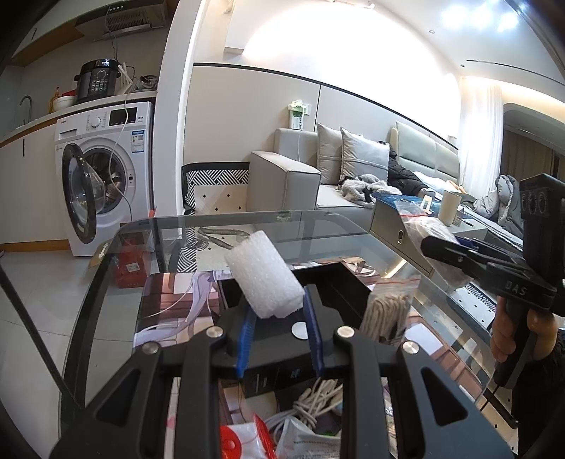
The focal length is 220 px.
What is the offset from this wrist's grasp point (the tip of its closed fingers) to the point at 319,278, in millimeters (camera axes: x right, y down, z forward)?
(55, 28, 173)

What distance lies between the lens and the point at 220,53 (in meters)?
1.155

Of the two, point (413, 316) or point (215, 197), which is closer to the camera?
point (413, 316)

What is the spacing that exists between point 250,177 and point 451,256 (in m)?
1.564

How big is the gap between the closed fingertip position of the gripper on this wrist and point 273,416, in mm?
143

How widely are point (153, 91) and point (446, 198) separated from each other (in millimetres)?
1412

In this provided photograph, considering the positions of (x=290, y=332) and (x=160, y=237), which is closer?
(x=290, y=332)

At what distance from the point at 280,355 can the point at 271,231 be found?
424 millimetres

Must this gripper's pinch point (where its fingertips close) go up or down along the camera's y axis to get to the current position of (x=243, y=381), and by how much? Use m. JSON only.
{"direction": "down", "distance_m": 0.093}

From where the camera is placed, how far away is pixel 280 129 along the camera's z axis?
148.9 centimetres

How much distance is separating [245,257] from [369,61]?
2.422 m

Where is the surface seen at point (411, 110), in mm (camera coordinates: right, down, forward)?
(1534, -1460, 1895)

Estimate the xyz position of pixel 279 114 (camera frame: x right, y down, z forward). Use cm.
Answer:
(-1.4, -94.1, 151.1)

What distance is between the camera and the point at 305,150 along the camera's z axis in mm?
1583

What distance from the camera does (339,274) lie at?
0.305 metres

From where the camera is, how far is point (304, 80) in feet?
4.717

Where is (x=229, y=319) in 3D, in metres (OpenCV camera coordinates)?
(-0.023, 0.037, 0.088)

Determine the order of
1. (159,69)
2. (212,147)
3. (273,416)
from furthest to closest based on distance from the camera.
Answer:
(212,147), (159,69), (273,416)

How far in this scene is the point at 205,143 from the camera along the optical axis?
1.443 metres

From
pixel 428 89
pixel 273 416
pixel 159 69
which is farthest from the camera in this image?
pixel 428 89

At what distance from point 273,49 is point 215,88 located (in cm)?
58.4

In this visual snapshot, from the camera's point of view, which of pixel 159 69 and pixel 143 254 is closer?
pixel 143 254

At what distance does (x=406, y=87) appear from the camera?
175.3 centimetres

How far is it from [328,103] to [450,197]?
1.386 m

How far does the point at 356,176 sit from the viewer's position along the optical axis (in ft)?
4.295

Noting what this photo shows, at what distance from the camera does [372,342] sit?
0.071m

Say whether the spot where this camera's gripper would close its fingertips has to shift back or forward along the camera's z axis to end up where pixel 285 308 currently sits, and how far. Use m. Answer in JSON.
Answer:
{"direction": "back", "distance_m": 0.037}
